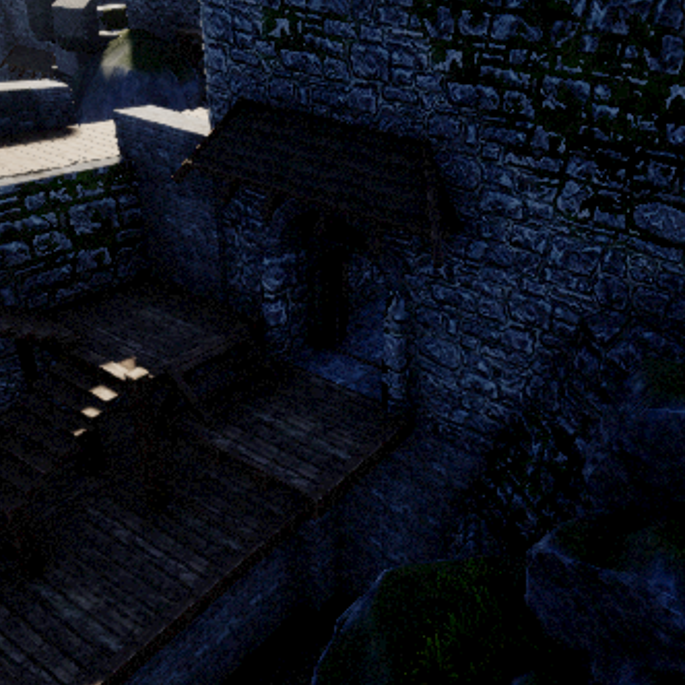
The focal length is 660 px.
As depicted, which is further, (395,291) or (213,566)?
(213,566)

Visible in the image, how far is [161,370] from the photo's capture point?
13468 millimetres

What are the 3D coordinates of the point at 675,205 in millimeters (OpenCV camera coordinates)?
(4733, -1953, 8629)

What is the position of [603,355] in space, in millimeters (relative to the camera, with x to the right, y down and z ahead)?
(4133, 209, 9853)

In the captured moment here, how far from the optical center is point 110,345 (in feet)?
47.2

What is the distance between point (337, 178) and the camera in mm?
11761

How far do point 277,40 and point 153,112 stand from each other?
4738 mm

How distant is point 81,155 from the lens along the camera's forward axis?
15970mm

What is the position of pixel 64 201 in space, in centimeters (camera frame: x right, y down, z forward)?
(-563, -300, 1504)

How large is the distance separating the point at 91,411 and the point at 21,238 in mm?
4157

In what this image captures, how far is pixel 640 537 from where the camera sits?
24.3ft

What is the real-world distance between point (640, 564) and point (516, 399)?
4.79 meters

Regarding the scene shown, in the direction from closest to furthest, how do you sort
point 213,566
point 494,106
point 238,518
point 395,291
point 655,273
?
point 655,273 → point 494,106 → point 395,291 → point 213,566 → point 238,518

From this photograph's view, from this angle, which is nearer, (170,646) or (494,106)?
(494,106)

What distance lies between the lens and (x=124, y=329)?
15.0 metres

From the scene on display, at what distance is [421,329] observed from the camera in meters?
12.6

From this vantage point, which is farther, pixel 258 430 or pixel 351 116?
pixel 258 430

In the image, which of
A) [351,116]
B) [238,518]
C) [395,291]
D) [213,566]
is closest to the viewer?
[351,116]

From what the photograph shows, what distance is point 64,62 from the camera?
33.7m

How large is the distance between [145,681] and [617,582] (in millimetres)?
9761

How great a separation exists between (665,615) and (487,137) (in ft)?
23.6

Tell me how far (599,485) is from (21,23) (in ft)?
178

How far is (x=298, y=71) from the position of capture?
39.5 feet
